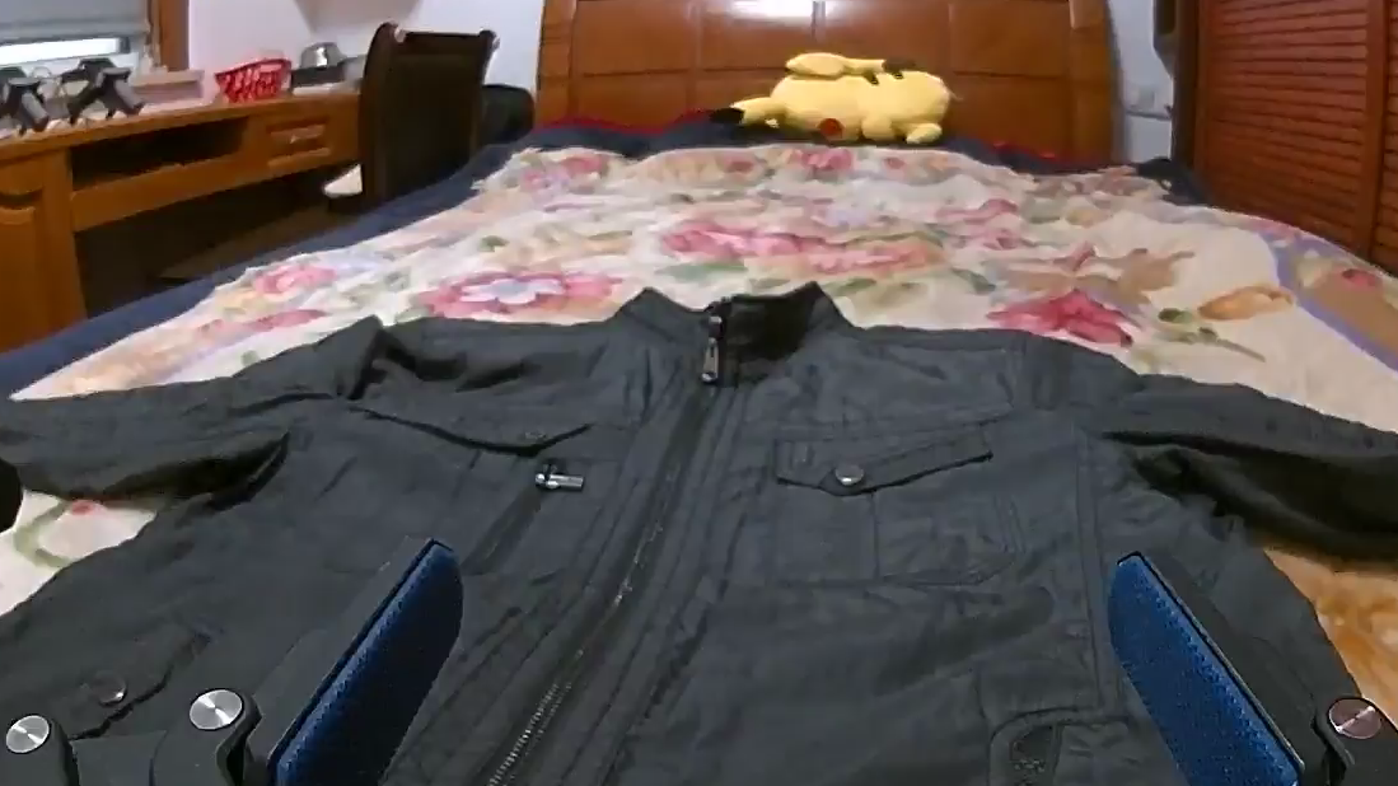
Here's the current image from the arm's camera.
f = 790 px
the yellow plush toy measured length (m) = 0.38
direct distance the dark padded garment at (788,570)–the wooden headboard at (639,42) (m) = 1.80
more remote of the dark padded garment at (788,570) and the yellow plush toy = yellow plush toy
distance camera to the wooden headboard (m) = 1.88
